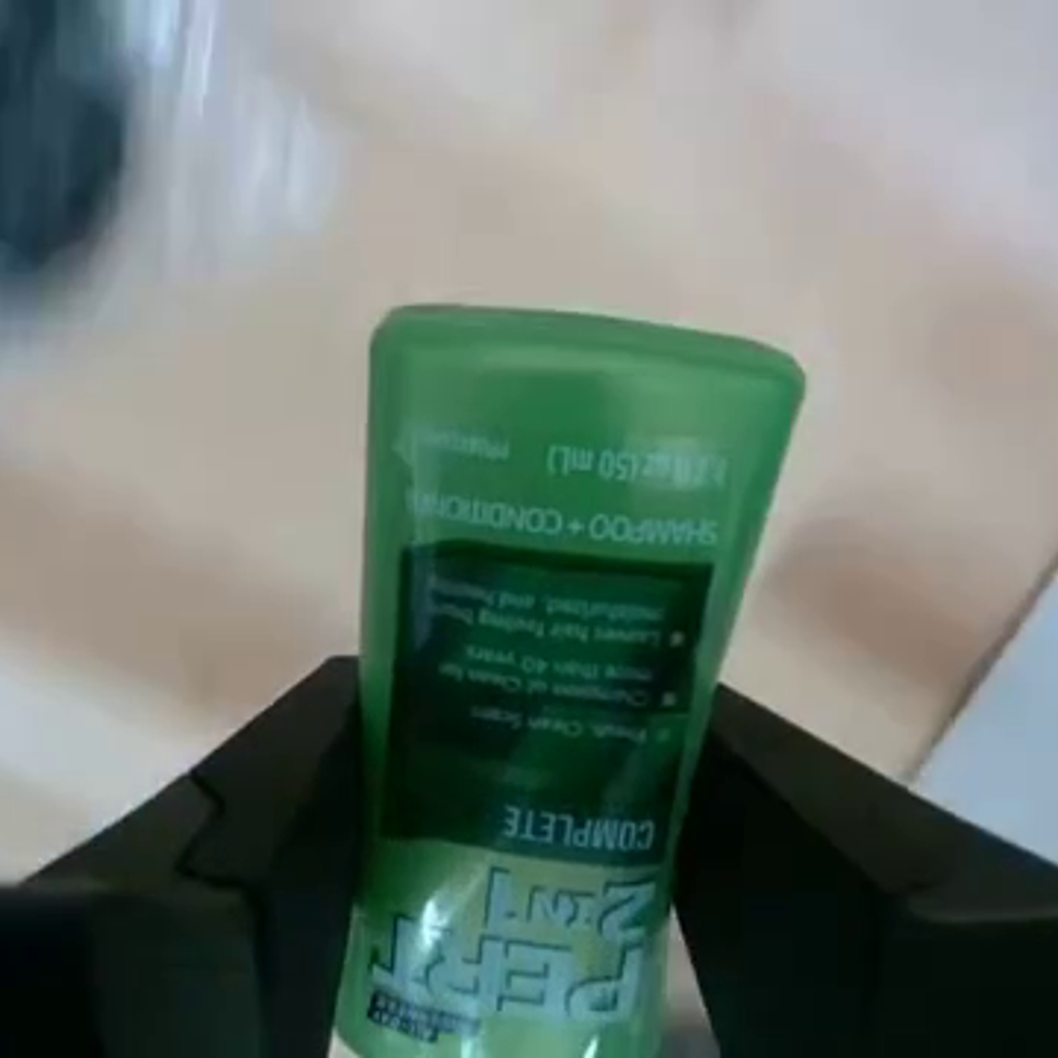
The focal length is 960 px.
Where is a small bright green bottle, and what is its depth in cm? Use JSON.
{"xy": [577, 589], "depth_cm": 7.3}
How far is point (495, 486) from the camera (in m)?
0.072
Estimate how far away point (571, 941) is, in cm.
7.9
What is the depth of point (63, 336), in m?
0.173
